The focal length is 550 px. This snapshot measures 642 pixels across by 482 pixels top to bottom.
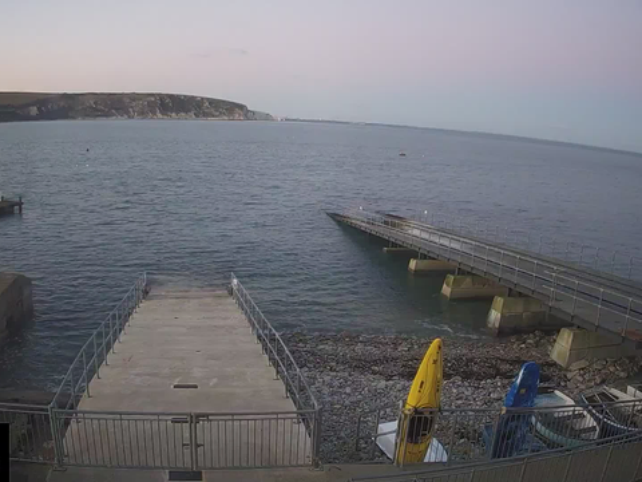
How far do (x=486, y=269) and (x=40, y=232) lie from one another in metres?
36.6

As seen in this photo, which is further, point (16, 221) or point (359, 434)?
point (16, 221)

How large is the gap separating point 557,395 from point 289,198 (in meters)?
55.8

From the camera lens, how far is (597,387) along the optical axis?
2151cm

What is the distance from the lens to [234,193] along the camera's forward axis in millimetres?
74191

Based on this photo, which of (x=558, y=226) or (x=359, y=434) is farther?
(x=558, y=226)

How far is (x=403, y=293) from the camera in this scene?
33985mm

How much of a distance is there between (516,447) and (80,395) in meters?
9.77

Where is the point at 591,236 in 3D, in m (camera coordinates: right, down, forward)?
(27.43, -0.47, 57.79)

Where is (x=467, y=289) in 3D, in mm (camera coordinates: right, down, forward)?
(8409, 2812, 32424)

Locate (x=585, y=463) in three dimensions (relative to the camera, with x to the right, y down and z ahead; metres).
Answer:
(4.19, 3.54, 9.05)

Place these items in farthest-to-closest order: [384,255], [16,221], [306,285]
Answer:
[16,221] > [384,255] > [306,285]

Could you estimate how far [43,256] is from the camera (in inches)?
1528

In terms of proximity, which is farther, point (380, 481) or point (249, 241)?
point (249, 241)

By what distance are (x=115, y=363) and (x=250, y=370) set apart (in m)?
3.58

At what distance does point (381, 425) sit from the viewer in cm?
1550

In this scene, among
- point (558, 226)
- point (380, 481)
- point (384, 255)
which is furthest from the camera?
point (558, 226)

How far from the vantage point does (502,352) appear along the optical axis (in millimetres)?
25051

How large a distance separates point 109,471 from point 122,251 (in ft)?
114

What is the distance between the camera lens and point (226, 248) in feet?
143

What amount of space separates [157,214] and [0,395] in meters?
39.2

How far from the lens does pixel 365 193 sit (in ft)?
263

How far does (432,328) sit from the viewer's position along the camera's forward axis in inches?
1114
